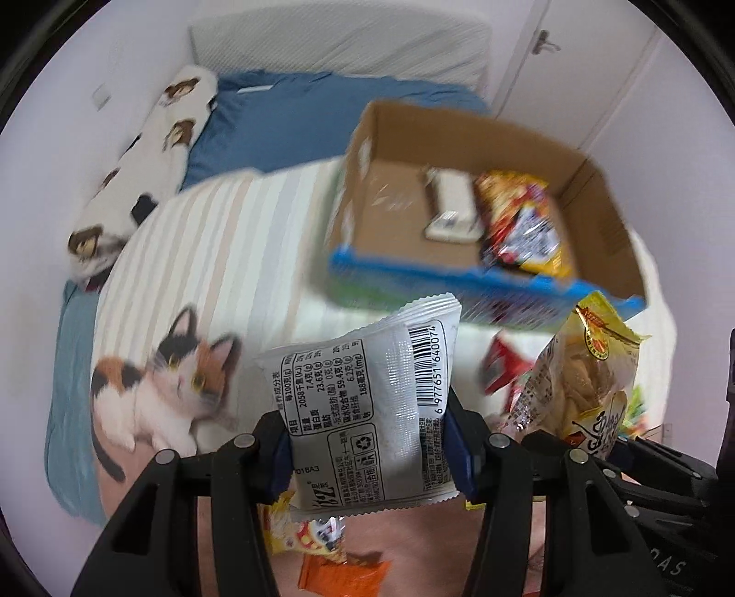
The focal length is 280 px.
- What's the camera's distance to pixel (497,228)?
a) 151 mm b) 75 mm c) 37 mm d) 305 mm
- d
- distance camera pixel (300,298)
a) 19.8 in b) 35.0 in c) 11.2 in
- c
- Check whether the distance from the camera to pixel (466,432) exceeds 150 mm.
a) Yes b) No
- b
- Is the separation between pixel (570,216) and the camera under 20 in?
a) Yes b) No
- a
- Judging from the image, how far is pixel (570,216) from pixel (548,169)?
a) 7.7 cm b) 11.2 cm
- a
